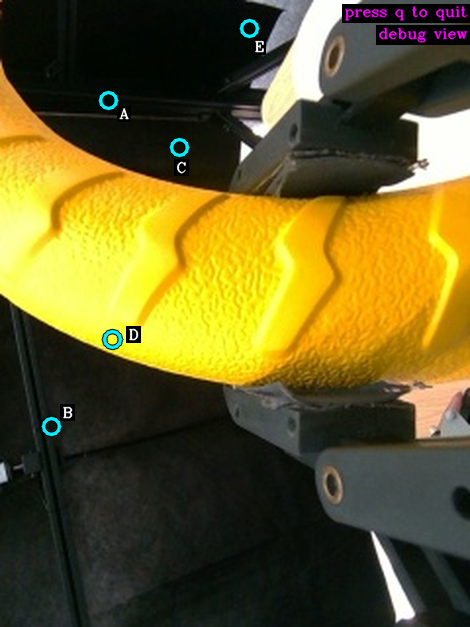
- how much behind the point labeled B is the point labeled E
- 31.2 centimeters
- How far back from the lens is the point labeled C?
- 144.8 centimeters
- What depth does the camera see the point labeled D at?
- 8.0 centimeters
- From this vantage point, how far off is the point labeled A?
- 128.1 centimeters
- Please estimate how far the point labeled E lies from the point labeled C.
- 40.5 centimeters
